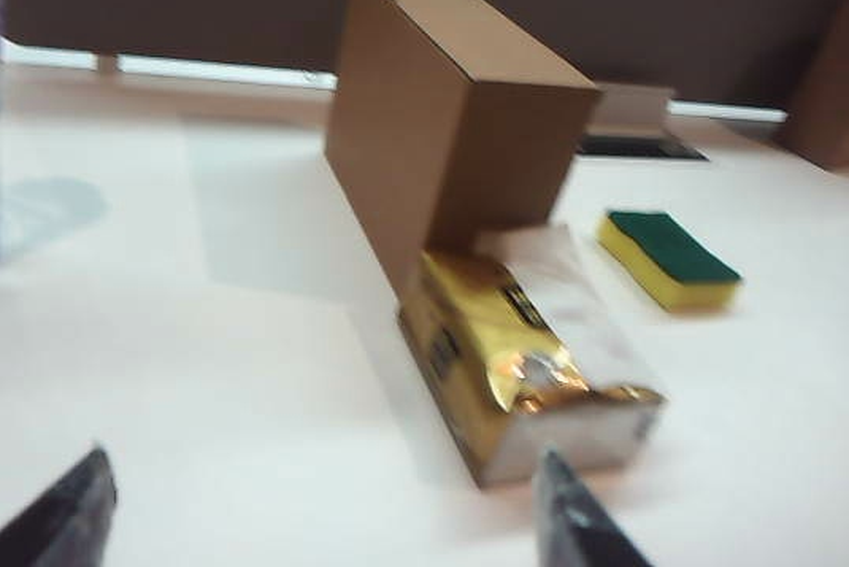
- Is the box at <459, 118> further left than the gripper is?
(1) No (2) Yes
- (1)
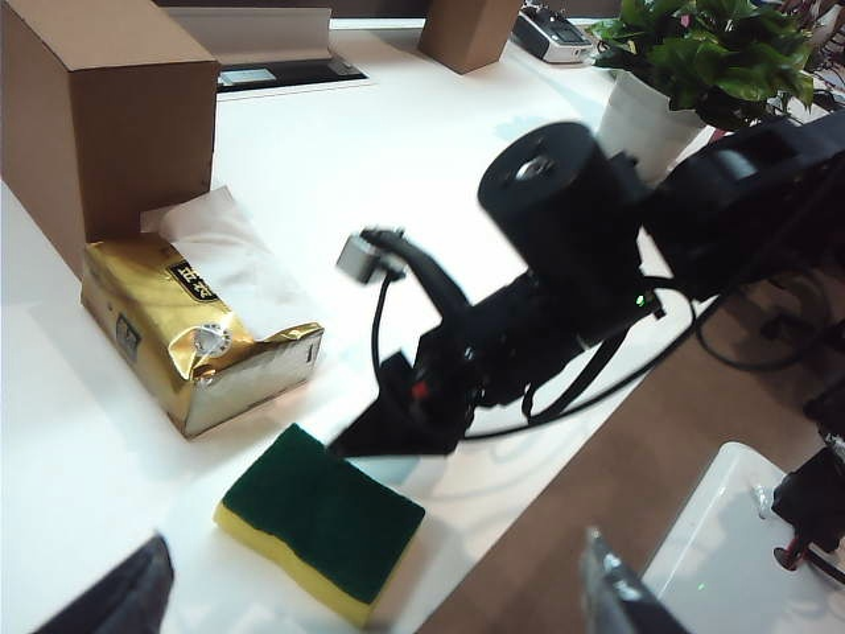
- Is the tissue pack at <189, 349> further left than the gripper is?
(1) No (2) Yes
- (2)
